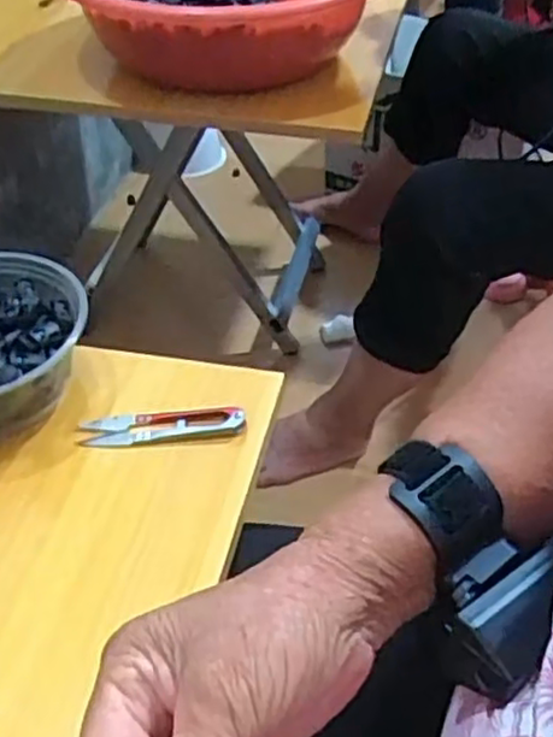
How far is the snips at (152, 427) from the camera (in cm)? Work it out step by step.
Edge pixels: (80, 441), (246, 422)
Actual size: about 10.4 cm
Size in the image = sqrt((246 - 80)^2 + (441 - 422)^2) = 167 px
Focal length: about 800 px
Distance from the camera = focal length * actual size / size in the image = 800 * 10.4 / 167 = 49.8 cm
